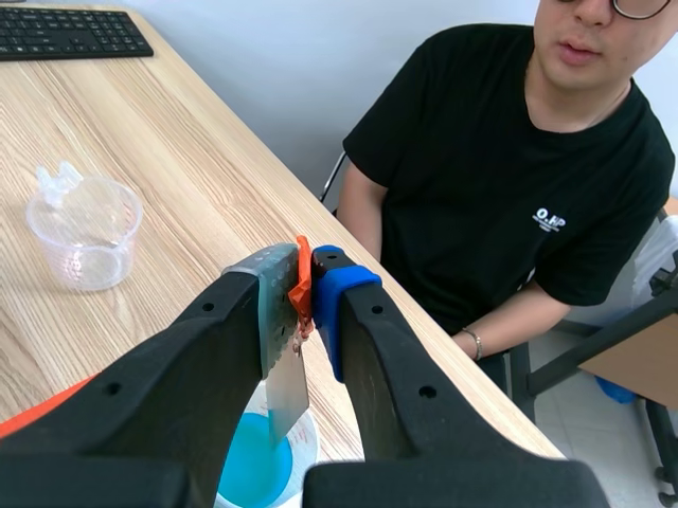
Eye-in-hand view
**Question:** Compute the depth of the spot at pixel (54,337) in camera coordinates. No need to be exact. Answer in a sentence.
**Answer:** The spot at pixel (54,337) sits 15 in from the camera.

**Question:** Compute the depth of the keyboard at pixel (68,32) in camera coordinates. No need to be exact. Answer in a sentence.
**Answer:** The keyboard at pixel (68,32) sits 25 in from the camera.

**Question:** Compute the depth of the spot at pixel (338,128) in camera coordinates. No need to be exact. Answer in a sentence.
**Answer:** The spot at pixel (338,128) sits 39 in from the camera.

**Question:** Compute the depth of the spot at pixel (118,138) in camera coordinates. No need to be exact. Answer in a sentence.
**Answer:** The spot at pixel (118,138) sits 22 in from the camera.

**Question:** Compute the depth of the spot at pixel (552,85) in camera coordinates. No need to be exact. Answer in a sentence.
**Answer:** The spot at pixel (552,85) sits 21 in from the camera.

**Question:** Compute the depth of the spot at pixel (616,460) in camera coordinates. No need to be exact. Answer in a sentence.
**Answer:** The spot at pixel (616,460) sits 59 in from the camera.

